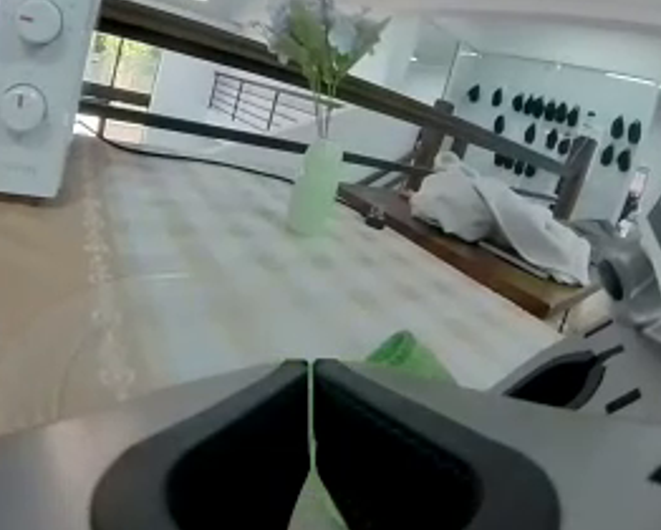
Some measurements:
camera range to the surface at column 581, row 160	242.3 cm
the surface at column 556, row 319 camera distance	62.9 cm
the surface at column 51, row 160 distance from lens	29.0 cm
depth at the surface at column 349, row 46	38.1 cm
